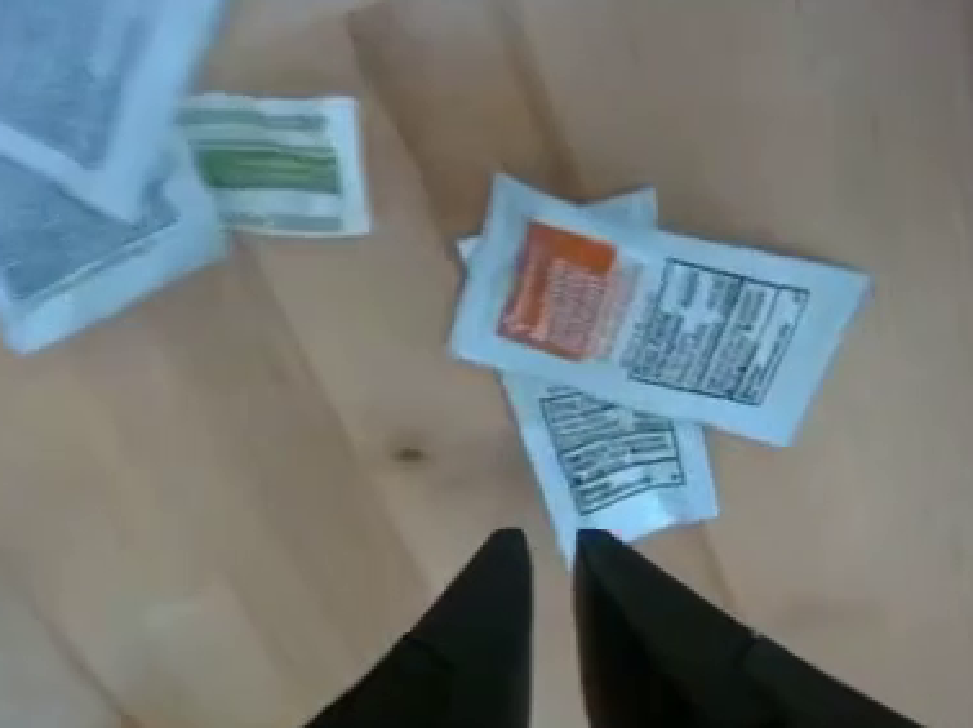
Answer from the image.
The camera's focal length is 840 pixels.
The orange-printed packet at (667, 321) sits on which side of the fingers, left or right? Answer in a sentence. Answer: The orange-printed packet at (667, 321) is positioned to the gripper's right.
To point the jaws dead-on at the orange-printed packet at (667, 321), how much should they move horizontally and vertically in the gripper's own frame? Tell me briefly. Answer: It's 1.9 cm to the right and 2.5 cm up.
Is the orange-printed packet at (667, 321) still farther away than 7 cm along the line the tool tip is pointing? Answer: No.
